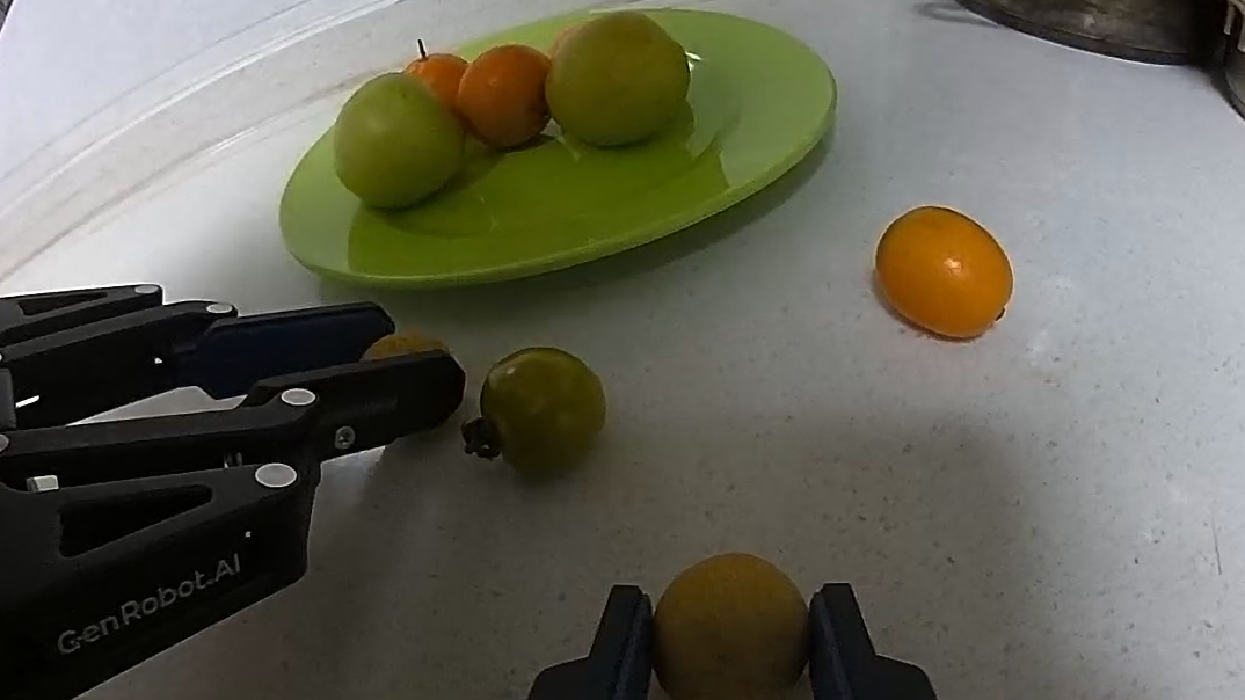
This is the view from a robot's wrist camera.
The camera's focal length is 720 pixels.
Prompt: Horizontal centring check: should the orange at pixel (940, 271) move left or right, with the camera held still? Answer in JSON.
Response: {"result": "left"}

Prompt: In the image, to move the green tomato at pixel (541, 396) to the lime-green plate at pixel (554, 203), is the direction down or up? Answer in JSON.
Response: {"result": "up"}

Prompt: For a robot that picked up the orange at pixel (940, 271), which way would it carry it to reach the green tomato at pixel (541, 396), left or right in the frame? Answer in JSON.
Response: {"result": "left"}

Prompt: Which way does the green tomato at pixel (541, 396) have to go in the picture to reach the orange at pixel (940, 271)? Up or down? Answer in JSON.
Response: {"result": "up"}

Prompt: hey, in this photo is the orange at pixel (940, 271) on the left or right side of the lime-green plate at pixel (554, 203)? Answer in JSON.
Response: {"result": "right"}

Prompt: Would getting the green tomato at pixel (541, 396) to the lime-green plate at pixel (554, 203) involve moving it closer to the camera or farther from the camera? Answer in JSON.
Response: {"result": "farther"}

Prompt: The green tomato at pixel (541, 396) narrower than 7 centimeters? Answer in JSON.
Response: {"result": true}

